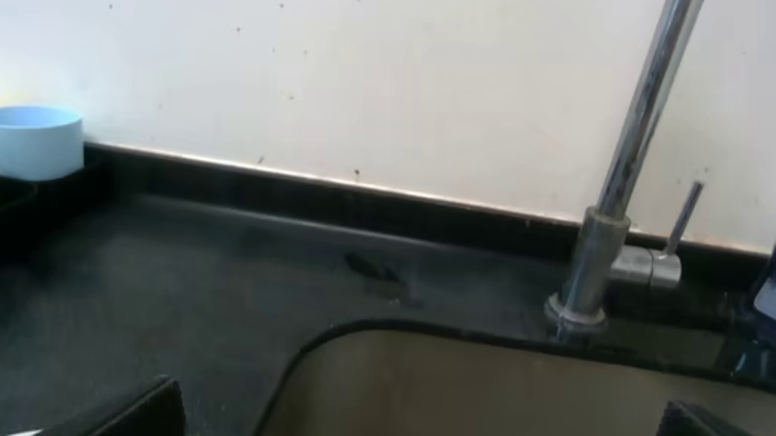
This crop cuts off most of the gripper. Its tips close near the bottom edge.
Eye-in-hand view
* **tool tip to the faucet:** 33.5 cm
